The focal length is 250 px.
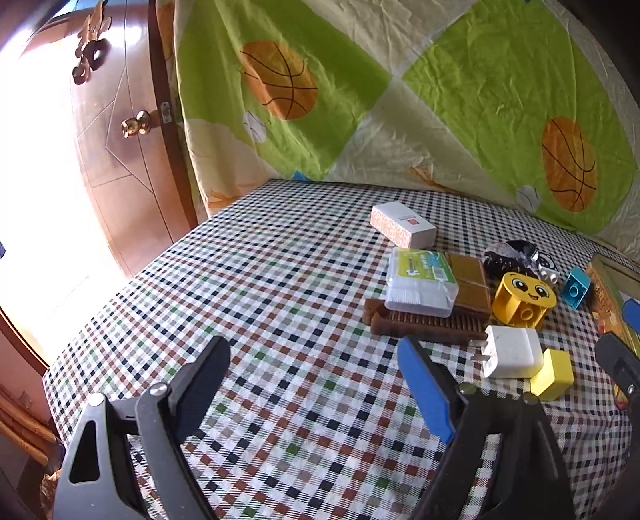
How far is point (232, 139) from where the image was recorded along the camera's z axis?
43.8 cm

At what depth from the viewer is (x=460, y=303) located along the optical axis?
0.170 m

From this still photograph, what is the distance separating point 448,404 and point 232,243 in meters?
0.287

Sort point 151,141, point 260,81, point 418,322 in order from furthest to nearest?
point 151,141
point 260,81
point 418,322

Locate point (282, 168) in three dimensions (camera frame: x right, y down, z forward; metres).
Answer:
(-0.058, -0.202, 0.437)

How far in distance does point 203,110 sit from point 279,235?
1.153ft

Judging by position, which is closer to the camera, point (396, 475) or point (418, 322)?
point (396, 475)

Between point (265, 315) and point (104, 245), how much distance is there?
1.262 metres

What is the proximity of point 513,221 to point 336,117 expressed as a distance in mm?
343

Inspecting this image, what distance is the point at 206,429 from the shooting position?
124mm

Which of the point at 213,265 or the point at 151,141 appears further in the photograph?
the point at 151,141

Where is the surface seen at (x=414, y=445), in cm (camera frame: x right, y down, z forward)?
(5.9, 10.0, 10.8)

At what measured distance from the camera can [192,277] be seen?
0.249 meters

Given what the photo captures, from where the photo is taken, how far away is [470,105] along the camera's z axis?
23.9 cm

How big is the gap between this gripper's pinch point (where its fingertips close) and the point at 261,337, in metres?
0.067

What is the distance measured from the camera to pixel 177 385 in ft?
0.233

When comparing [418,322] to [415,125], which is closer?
[418,322]

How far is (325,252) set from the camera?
265mm

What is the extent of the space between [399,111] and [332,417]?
0.406 meters

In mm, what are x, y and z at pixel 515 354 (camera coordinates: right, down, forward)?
(141, 56, 121)

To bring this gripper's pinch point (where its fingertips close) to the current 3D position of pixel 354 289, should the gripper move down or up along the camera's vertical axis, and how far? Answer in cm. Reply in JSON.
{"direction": "up", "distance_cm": 2.0}

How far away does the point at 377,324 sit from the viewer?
0.559ft

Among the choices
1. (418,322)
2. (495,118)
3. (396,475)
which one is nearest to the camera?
(396,475)

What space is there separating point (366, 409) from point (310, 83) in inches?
17.07

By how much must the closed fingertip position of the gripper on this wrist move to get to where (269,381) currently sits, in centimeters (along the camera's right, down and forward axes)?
(-2.9, 3.8, 2.2)

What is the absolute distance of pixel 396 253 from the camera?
205mm

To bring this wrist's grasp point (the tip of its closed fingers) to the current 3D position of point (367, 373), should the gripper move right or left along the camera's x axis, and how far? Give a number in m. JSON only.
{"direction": "right", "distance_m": 0.037}
